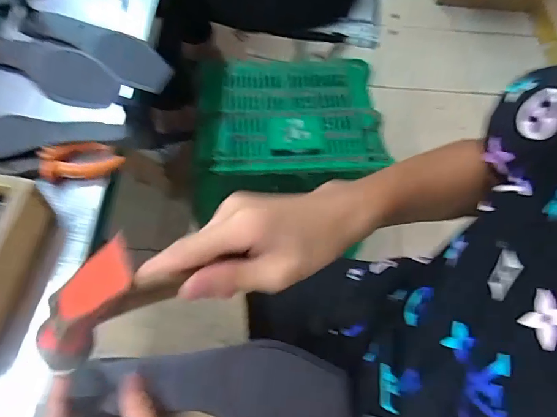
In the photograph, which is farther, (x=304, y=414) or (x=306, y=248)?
(x=304, y=414)

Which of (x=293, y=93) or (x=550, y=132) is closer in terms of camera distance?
(x=550, y=132)

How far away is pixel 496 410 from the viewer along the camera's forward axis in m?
0.240

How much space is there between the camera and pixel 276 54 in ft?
4.321

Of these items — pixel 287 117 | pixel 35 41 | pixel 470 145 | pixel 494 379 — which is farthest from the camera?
pixel 287 117

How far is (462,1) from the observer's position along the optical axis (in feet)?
6.383

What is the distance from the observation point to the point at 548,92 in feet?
1.018

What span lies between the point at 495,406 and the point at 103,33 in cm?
64.2

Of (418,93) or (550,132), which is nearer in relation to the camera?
(550,132)

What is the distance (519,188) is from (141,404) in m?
0.327

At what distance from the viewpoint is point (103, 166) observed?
0.475 metres

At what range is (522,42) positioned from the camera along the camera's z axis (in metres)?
1.955

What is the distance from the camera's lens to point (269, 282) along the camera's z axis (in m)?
0.265

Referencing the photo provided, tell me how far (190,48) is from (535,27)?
5.637ft

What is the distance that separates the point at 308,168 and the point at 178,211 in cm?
61.2

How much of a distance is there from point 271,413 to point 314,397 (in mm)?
41

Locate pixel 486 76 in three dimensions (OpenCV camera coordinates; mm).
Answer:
(967, -613, 1929)

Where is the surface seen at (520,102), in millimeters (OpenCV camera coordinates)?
(195, -85, 333)

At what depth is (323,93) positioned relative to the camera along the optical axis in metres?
0.883

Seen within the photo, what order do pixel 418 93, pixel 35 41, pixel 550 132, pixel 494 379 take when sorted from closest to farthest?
pixel 494 379, pixel 550 132, pixel 35 41, pixel 418 93

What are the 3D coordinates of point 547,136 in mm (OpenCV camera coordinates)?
(198, -53, 304)

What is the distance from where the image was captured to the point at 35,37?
1.925 feet

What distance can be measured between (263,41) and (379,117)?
0.584 meters
